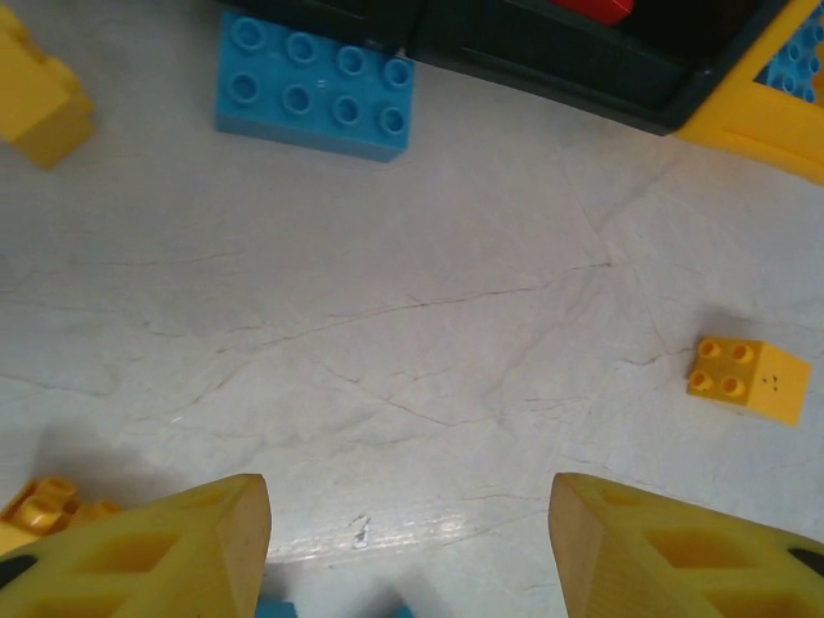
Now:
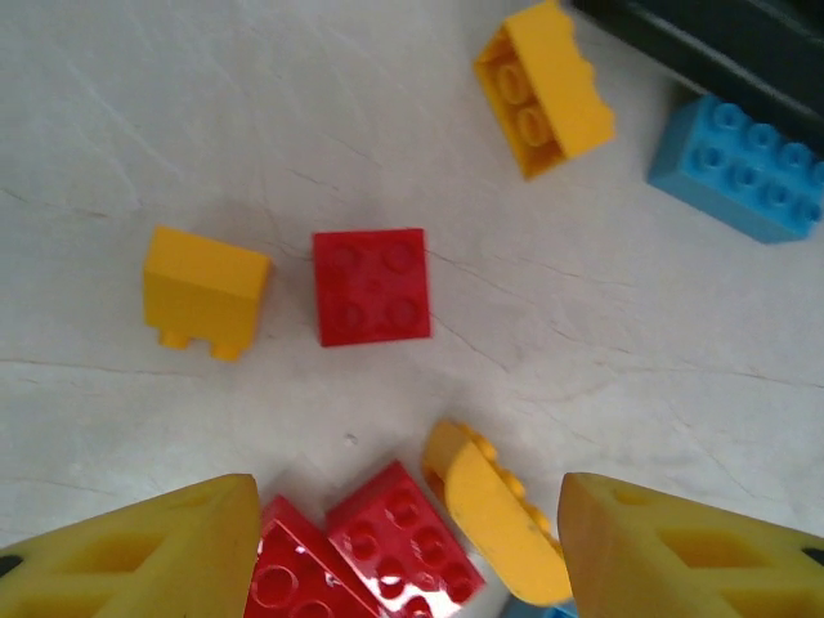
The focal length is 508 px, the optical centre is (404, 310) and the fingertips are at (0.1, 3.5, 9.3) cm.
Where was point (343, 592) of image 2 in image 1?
out of view
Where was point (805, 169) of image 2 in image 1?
[375, 71]
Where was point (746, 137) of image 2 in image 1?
[285, 52]
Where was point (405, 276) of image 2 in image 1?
out of view
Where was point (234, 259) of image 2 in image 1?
out of view
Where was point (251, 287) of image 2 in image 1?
out of view
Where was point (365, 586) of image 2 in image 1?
out of view
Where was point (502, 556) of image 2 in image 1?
out of view
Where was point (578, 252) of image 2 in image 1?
[150, 236]
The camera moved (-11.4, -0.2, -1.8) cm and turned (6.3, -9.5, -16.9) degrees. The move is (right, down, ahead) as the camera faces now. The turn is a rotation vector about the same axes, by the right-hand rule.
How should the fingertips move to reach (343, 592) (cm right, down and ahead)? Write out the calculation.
In image 1: out of view, so can't triangulate
Estimated depth ~ 15.5 cm
Right of the camera = (x - centre x) * depth / focal length = (343 - 404) * 15.5 / 508 = -1.9 cm
Down from the camera = (y - centre y) * depth / focal length = (592 - 310) * 15.5 / 508 = 8.6 cm
From the fingertips = (right, down, depth) - fingertips = (-1.9, 8.6, 15.5) - (0.1, 3.5, 9.3) = (-2.0, 5.1, 6.2) cm
Would the fingertips close on that exact spot? no
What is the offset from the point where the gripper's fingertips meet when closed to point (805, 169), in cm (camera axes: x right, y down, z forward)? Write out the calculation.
In image 1: (375, 71)
Lens distortion: small
Without the rotation = (375, 71) rotated by (-6.3, 9.5, 16.9) degrees = (519, 146)
Parallax in x = 519 - 805 = -286 px
Pixels from centre = 519 - 404 = 115 px
Depth = (focal length * move right - pixels from centre * move ahead) / parallax = (508 * (-11.4) - 115 * (-1.8)) / (-286) = (-5791.2 - (-207)) / (-286) = -5584.2 / (-286) = 19.5 cm
Right of the camera ~ 15.6 cm
Down from the camera ~ -5.5 cm
From the fingertips = (right, down, depth) - fingertips = (15.6, -5.5, 19.5) - (0.1, 3.5, 9.3) = (15.5, -9.0, 10.2) cm
Would the fingertips close on that exact spot? no
